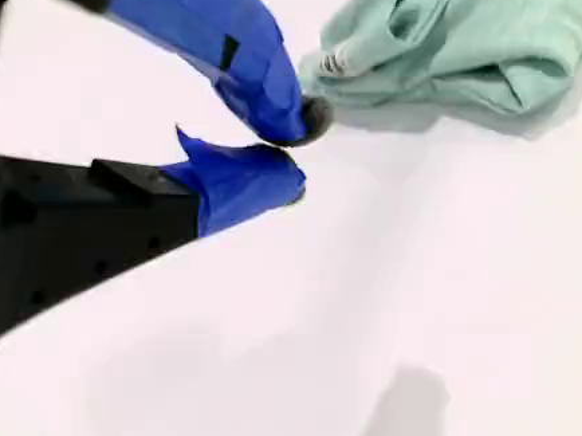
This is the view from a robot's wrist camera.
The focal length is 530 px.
(1) Are the camera and the spot at (280, 369) separated by more than 90 mm?
A) No
B) Yes
Solution: B
(2) Are the camera and the spot at (529, 234) separated by more than 100 mm?
A) Yes
B) No
Solution: A
(3) Are the camera and the spot at (120, 341) separated by more than 100 mm?
A) Yes
B) No
Solution: A
(4) Are the camera and the spot at (258, 391) separated by more than 400 mm?
A) Yes
B) No
Solution: B
(5) Are the camera and the spot at (479, 290) separated by more than 100 mm?
A) No
B) Yes
Solution: B
(6) Are the camera and the spot at (331, 157) separated by more than 100 mm?
A) Yes
B) No
Solution: A
(7) How far does the camera sit from the spot at (283, 420)?
A) 87 mm
B) 173 mm
C) 343 mm
D) 44 mm
Solution: B
(8) Can you measure the spot at (479, 290) to the spot at (280, 369)?
A) 72 mm
B) 42 mm
Solution: A
